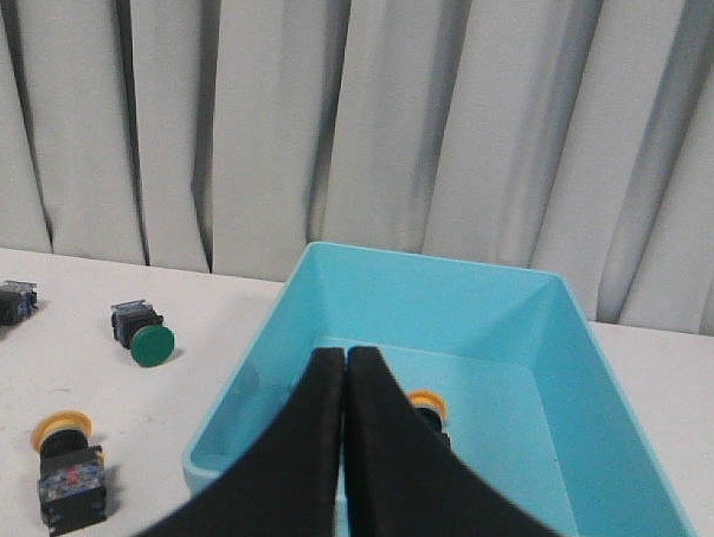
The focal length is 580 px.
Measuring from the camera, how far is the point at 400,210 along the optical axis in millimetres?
650

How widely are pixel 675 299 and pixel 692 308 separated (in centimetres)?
2.2

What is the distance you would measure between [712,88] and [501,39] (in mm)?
201

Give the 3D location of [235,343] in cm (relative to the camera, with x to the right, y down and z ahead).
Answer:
(-12.0, 7.3, 57.3)

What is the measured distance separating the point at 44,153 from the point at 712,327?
31.11 inches

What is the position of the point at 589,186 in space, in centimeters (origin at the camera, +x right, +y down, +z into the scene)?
(23.7, -8.4, 60.2)

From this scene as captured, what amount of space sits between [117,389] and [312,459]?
46.5 cm

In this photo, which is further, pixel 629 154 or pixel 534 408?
pixel 629 154

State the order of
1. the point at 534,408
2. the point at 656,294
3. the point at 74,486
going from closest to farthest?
the point at 74,486 < the point at 534,408 < the point at 656,294

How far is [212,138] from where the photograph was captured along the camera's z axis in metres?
0.629

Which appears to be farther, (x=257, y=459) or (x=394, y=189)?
(x=394, y=189)

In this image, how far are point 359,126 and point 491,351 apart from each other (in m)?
0.259

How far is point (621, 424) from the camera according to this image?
1.192ft

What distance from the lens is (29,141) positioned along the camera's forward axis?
0.655 metres

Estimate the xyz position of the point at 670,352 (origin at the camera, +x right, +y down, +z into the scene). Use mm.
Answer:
(336, 90, 641)

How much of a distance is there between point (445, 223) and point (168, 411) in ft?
1.121

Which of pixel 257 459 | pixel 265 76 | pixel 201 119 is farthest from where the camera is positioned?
pixel 201 119

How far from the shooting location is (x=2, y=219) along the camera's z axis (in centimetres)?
70.1

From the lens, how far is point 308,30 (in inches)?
22.09

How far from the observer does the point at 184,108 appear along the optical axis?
0.600 meters

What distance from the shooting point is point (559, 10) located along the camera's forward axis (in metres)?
0.543

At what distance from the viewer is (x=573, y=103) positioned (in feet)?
1.937

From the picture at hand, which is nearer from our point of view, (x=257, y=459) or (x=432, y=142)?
(x=257, y=459)
